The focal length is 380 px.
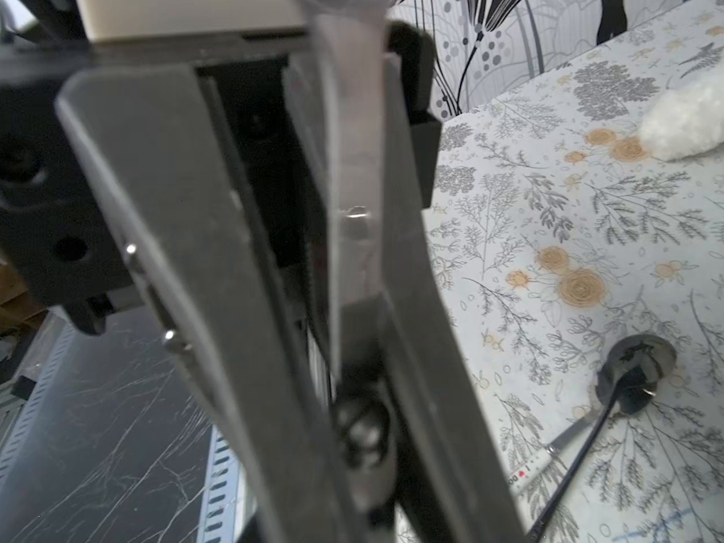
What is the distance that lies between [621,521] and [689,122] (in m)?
0.323

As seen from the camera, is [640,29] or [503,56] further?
[503,56]

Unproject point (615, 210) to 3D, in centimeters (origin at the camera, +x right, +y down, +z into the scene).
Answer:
(25.1, -5.7, 37.0)

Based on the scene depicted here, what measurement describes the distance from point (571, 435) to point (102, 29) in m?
0.327

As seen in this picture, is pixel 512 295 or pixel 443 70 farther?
pixel 443 70

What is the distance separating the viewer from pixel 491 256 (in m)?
0.402

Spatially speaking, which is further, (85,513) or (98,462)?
(98,462)

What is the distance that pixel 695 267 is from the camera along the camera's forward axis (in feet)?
1.010

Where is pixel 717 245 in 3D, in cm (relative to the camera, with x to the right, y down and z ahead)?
(29.5, -2.0, 30.9)

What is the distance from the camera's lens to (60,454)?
1.671 ft

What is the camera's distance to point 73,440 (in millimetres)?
512

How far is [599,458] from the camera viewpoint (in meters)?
0.265

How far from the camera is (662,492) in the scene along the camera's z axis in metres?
0.241

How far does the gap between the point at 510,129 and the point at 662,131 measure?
18.6 cm

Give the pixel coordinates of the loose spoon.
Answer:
(634, 373)

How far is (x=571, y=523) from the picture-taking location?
252 millimetres

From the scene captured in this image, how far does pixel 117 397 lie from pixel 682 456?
0.603 meters

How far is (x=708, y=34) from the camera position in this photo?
17.91 inches
